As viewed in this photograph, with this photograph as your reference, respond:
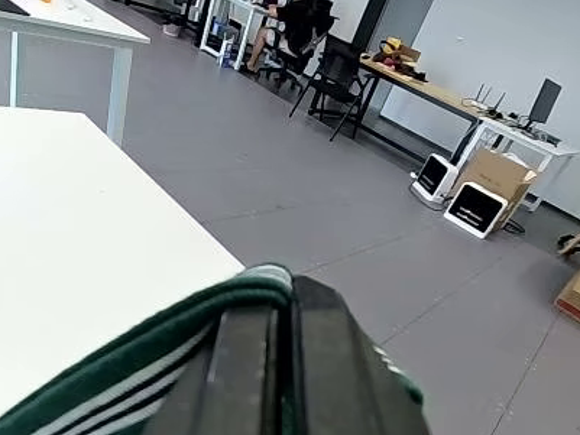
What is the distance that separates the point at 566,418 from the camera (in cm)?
155.7

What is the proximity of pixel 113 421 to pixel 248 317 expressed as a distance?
1.82 inches

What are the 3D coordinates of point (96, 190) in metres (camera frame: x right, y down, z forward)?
(-0.254, -0.035, 0.587)

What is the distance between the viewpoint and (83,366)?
0.099 m

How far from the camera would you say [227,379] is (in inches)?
2.64

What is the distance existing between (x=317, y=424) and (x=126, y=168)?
2.201 ft

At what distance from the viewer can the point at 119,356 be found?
0.094 metres

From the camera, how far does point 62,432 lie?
0.342ft

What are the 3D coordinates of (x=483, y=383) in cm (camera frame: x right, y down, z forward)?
(71.3, 61.2, 157.0)

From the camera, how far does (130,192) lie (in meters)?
0.621

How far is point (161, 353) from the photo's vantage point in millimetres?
90

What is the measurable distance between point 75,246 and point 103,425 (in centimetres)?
42.4

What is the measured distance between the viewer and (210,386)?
0.066m

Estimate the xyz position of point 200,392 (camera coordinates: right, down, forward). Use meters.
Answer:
(-0.014, 0.027, 0.067)

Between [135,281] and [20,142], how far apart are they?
31.4cm

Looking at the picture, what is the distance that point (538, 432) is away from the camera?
1447 mm
